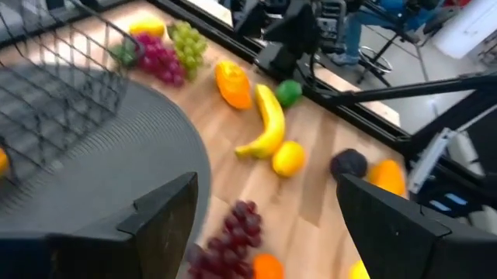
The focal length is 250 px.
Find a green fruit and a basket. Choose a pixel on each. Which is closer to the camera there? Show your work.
Green fruit: at (289, 90), depth ~ 51.1 cm
Basket: at (59, 103), depth ~ 34.6 cm
Depths: 34.6 < 51.1
Closer: basket
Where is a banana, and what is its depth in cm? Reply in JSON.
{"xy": [259, 149], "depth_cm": 40.7}
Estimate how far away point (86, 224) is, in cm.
27.4
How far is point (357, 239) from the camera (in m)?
0.09
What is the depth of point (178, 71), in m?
0.44
